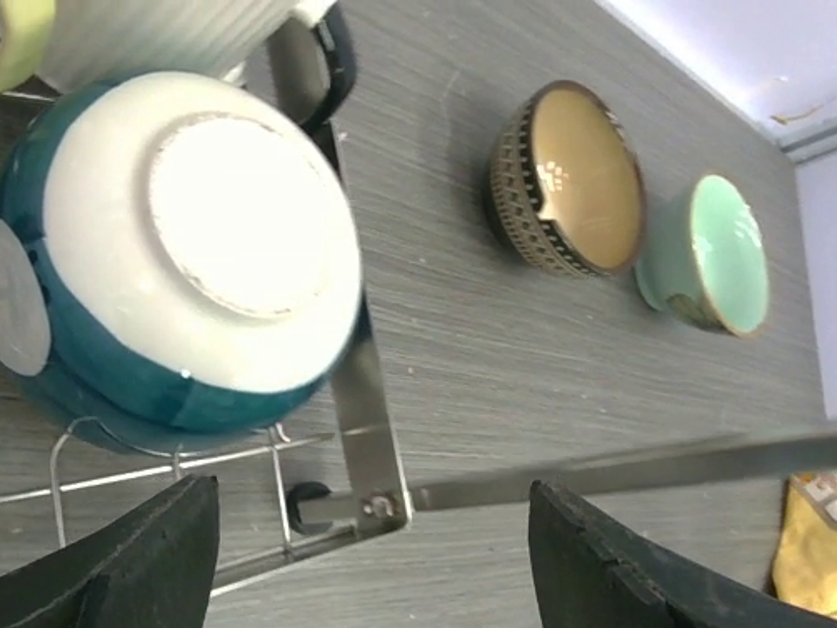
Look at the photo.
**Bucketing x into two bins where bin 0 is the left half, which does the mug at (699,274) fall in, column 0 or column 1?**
column 1

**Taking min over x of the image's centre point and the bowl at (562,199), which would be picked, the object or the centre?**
the centre

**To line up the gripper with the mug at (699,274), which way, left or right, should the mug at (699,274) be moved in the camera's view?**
left

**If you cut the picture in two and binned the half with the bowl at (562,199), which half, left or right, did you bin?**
right

